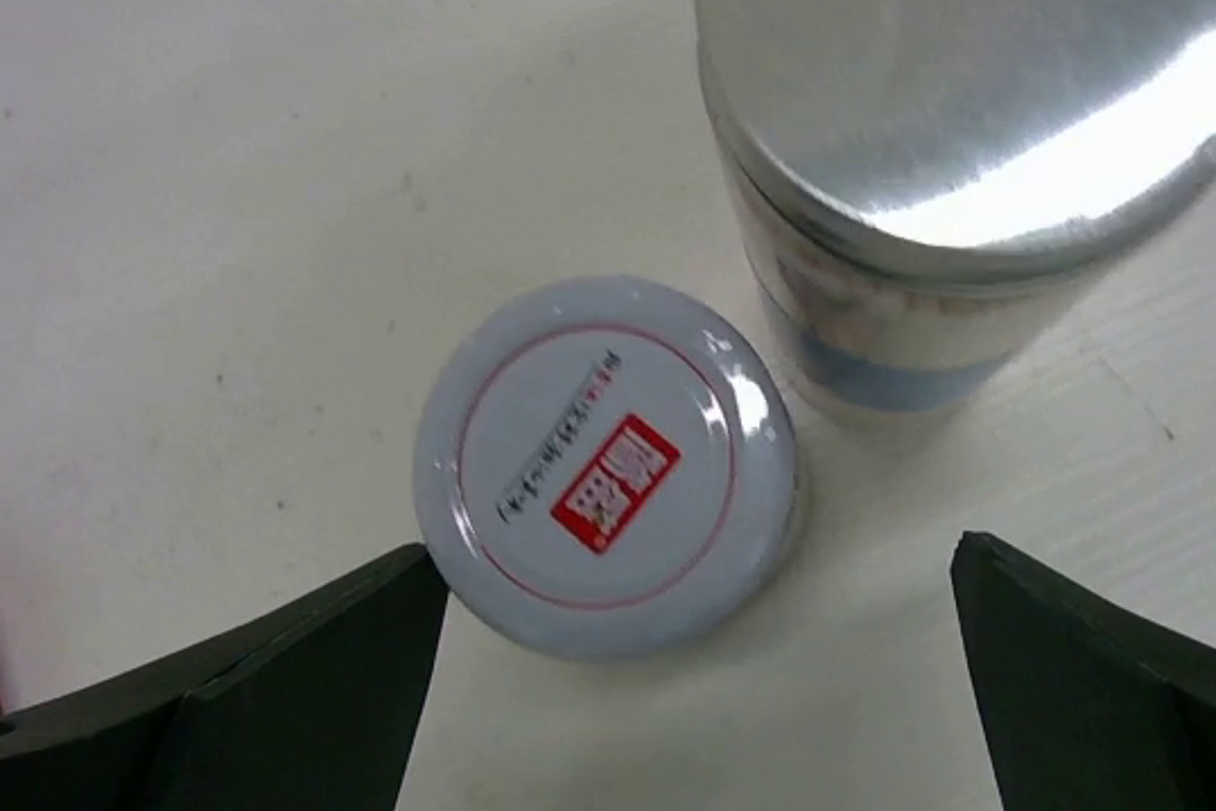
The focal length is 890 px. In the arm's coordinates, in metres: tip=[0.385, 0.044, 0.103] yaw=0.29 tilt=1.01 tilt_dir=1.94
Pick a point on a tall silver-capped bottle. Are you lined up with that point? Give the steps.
Tall silver-capped bottle: pixel (995, 98)
Where the gripper would land if it went straight down: (697, 559)
Offset right in the image ≈ 0.041 m
Offset up in the image ≈ 0.042 m
Image right, in the arm's axes = (cos(yaw), sin(yaw)) = (cos(0.29), sin(0.29)) = (0.958, 0.286)
Image up, in the arm's axes = (-sin(yaw), cos(yaw)) = (-0.286, 0.958)
Move = offset right × image right + offset up × image up = 0.041 × (0.958, 0.286) + 0.042 × (-0.286, 0.958) = (0.027, 0.052) m
Target = tip + move = (0.385, 0.044) + (0.027, 0.052) = (0.412, 0.096) m
Distance to move = √(0.027² + 0.052²) = 0.059 m
Lined up (within 0.02 m)? 0.059 ≥ 0.02, so no
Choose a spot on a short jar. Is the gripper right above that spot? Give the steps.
Short jar: pixel (606, 466)
Where the gripper would land if it went straight down: (697, 559)
Offset right in the image ≈ -0.012 m
Offset up in the image ≈ 0.015 m
Image right, in the arm's axes = (cos(yaw), sin(yaw)) = (cos(0.29), sin(0.29)) = (0.958, 0.286)
Image up, in the arm's axes = (-sin(yaw), cos(yaw)) = (-0.286, 0.958)
Move = offset right × image right + offset up × image up = -0.012 × (0.958, 0.286) + 0.015 × (-0.286, 0.958) = (-0.016, 0.011) m
Target = tip + move = (0.385, 0.044) + (-0.016, 0.011) = (0.369, 0.055) m
Distance to move = √((-0.016)² + 0.011²) = 0.019 m
Lined up (within 0.02 m)? 0.019 < 0.02, so yes
